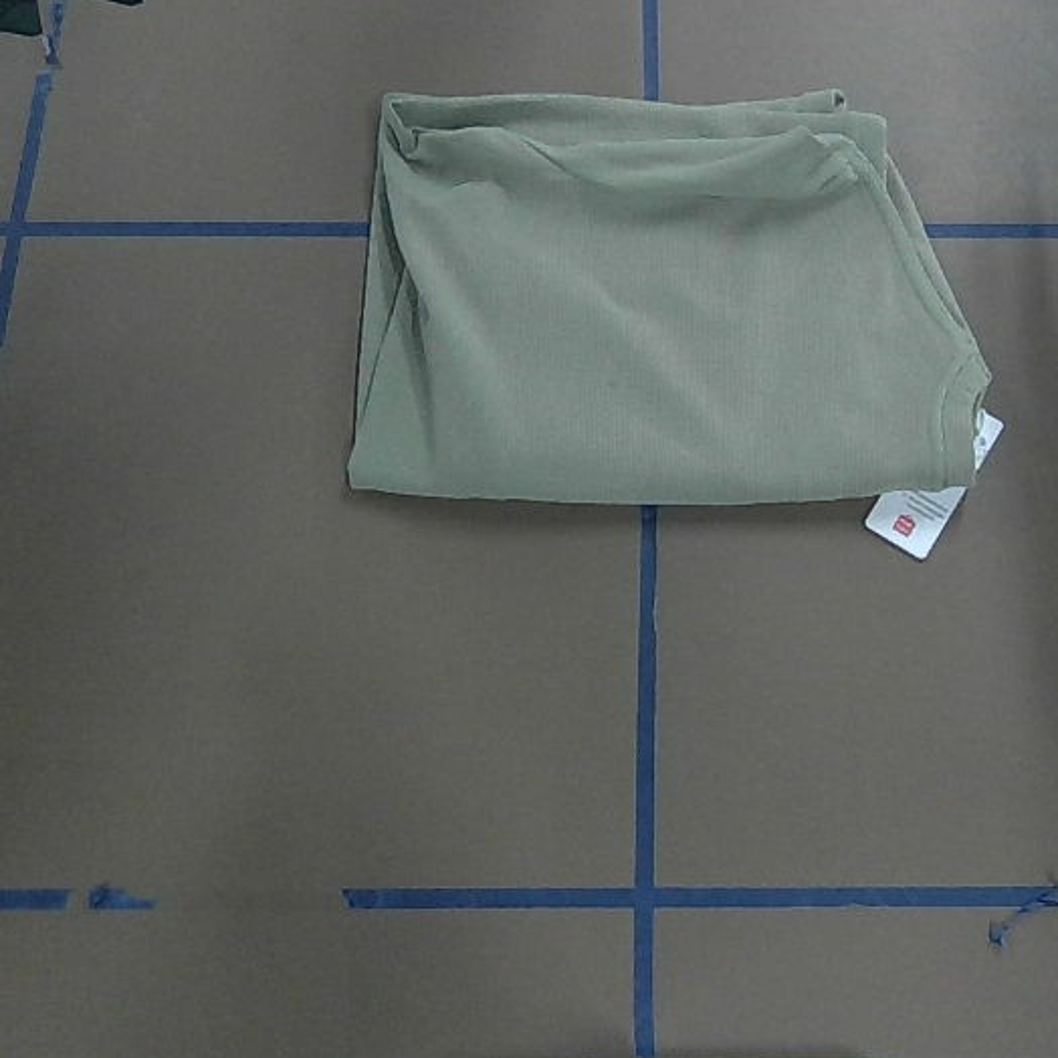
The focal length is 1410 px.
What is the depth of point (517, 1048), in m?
0.73
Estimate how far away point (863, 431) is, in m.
0.82
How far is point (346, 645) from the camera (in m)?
0.81
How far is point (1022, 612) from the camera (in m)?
0.82
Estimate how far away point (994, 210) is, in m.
0.90
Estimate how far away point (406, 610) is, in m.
0.81
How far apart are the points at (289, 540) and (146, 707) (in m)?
0.12
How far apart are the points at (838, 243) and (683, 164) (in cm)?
10.9
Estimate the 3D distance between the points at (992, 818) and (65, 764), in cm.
51.2
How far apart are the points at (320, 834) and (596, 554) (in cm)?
21.5
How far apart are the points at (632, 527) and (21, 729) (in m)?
0.36
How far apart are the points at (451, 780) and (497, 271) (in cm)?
29.7
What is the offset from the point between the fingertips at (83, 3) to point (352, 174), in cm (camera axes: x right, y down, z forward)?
10.5, 6.5, 16.0
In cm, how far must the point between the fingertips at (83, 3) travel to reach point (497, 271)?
26.6
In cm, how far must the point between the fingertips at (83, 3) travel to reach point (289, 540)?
31.5
